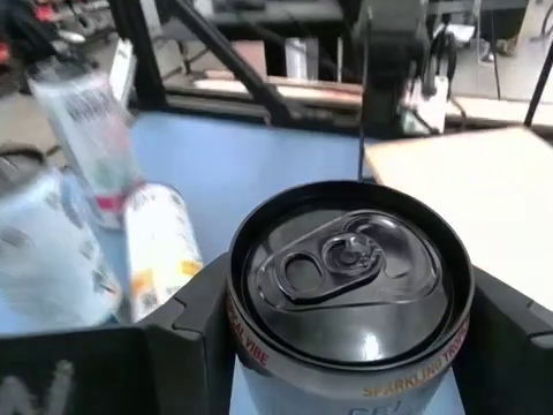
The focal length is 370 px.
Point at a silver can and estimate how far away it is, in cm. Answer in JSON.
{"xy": [72, 91], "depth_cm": 28.6}
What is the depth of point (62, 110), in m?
0.29
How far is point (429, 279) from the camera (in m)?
0.08
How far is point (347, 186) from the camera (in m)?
0.10
